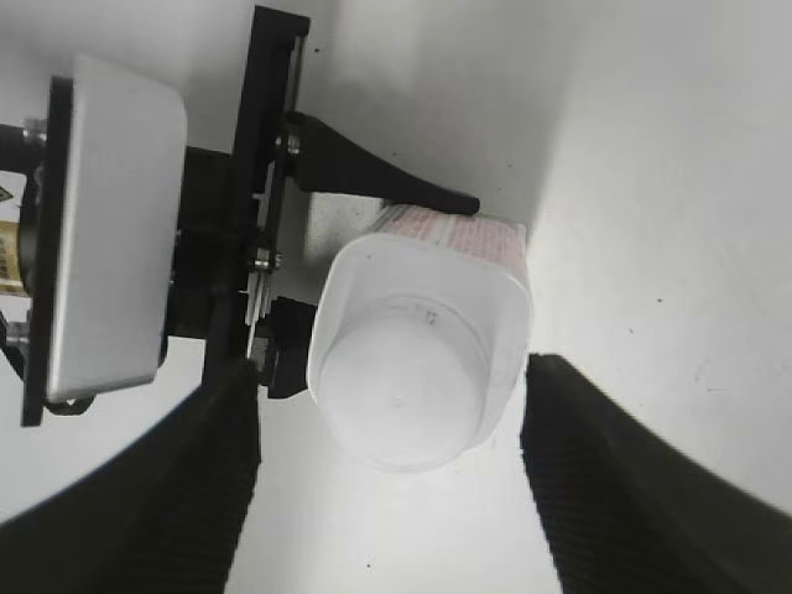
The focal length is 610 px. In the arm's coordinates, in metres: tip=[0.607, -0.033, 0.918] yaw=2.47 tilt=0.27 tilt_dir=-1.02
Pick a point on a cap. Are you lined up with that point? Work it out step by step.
Cap: pixel (399, 390)
Where the gripper would land: (407, 371)
Error right in the picture ≈ -0.003 m
Error up in the picture ≈ -0.005 m
Picture right, in the arm's axes = (cos(yaw), sin(yaw)) = (cos(2.47), sin(2.47)) = (-0.783, 0.622)
Picture up, in the arm's axes = (-sin(yaw), cos(yaw)) = (-0.622, -0.783)
Move = error right · picture right + error up · picture up = -0.003 · (-0.783, 0.622) + (-0.005) · (-0.622, -0.783) = (0.005, 0.002) m
New position = tip + move = (0.607, -0.033) + (0.005, 0.002) = (0.612, -0.031) m
Distance to move = √(0.005² + 0.002²) = 0.005 m
Lined up (within 0.02 m)? 0.005 < 0.02, so yes
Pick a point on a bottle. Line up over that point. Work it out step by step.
Bottle: pixel (495, 265)
Where the gripper would land: (407, 371)
Error right in the picture ≈ 0.015 m
Error up in the picture ≈ 0.015 m
Picture right, in the arm's axes = (cos(yaw), sin(yaw)) = (cos(2.47), sin(2.47)) = (-0.783, 0.622)
Picture up, in the arm's axes = (-sin(yaw), cos(yaw)) = (-0.622, -0.783)
Move = error right · picture right + error up · picture up = 0.015 · (-0.783, 0.622) + 0.015 · (-0.622, -0.783) = (-0.021, -0.002) m
New position = tip + move = (0.607, -0.033) + (-0.021, -0.002) = (0.586, -0.035) m
Distance to move = √((-0.021)² + (-0.002)²) = 0.021 m
Lined up before moving (within 0.02 m)? 0.021 ≥ 0.02, so no
